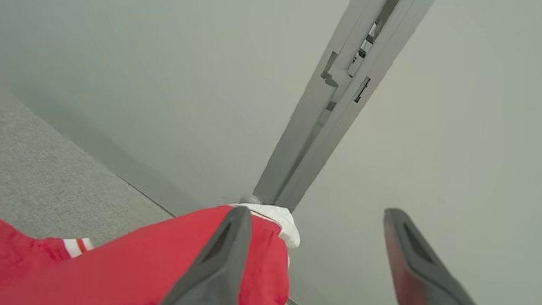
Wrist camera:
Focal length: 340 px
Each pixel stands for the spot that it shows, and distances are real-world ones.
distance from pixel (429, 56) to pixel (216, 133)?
Roughly 32.4 cm in a straight line.
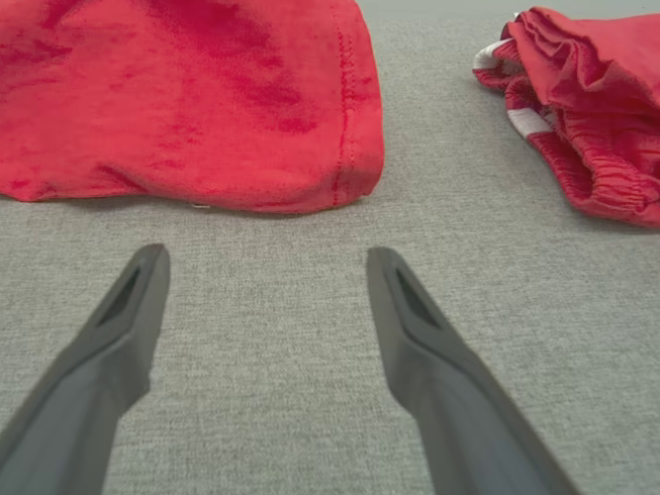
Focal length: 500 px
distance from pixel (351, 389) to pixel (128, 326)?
Roughly 9.6 cm in a straight line.
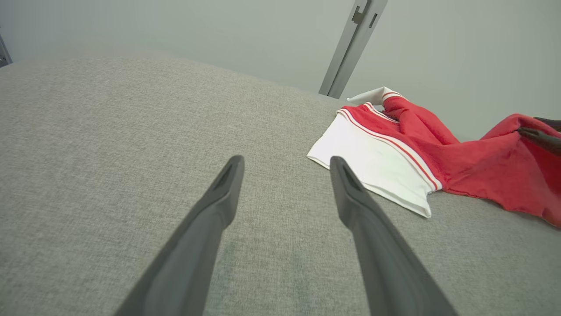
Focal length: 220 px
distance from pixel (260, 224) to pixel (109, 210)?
Roughly 10.3 cm in a straight line.
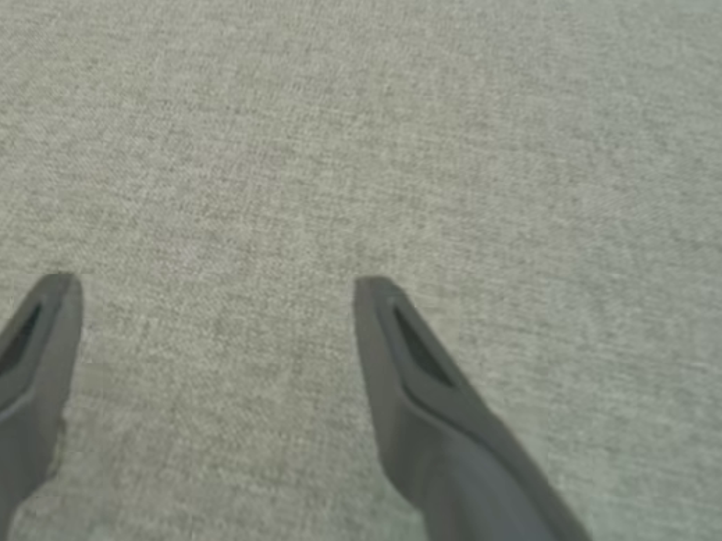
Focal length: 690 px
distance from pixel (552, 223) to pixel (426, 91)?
Roughly 4.8 cm in a straight line.
